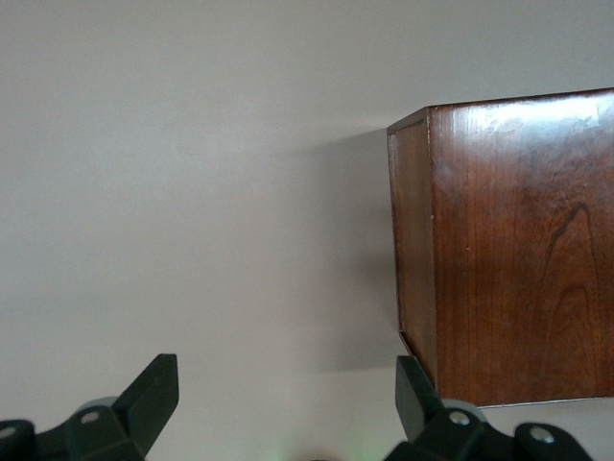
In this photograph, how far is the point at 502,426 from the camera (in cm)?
66.6

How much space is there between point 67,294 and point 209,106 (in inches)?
15.80

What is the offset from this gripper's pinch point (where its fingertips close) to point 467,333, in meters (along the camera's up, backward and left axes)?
(-0.048, -0.248, -0.186)

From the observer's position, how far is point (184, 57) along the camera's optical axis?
564mm

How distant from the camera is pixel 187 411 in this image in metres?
0.67

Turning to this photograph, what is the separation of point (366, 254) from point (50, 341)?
1.873ft

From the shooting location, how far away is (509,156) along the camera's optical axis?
0.38 m

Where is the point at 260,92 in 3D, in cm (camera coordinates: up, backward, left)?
(21.9, -57.2, 7.6)

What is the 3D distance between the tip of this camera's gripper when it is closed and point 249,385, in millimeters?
543

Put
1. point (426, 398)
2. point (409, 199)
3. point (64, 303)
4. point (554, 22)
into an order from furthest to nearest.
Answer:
point (64, 303), point (554, 22), point (409, 199), point (426, 398)

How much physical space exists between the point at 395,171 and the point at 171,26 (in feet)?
1.32

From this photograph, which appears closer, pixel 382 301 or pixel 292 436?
pixel 382 301

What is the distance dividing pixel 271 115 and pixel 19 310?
0.55 meters

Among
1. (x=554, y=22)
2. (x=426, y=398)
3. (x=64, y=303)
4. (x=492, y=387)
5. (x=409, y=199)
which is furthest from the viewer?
(x=64, y=303)

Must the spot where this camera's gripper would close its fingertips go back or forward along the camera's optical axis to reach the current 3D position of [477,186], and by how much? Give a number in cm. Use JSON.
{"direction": "forward", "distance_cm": 22.0}

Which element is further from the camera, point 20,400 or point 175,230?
point 20,400

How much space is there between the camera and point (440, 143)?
1.240ft

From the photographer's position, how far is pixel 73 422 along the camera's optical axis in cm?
10.5

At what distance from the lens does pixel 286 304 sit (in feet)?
2.07

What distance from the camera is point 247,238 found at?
0.61 metres

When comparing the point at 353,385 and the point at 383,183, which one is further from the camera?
the point at 353,385

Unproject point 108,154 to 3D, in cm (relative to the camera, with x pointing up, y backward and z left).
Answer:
(12.9, -59.0, 32.1)

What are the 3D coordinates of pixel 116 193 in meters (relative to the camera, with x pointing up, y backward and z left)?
(0.067, -0.601, 0.314)

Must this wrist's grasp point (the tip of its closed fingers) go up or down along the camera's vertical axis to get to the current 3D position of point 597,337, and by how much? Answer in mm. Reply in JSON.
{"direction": "down", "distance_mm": 53}

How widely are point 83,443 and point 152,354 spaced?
24.06 inches

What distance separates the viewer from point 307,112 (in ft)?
1.89

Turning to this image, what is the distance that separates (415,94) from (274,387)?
54.3 cm
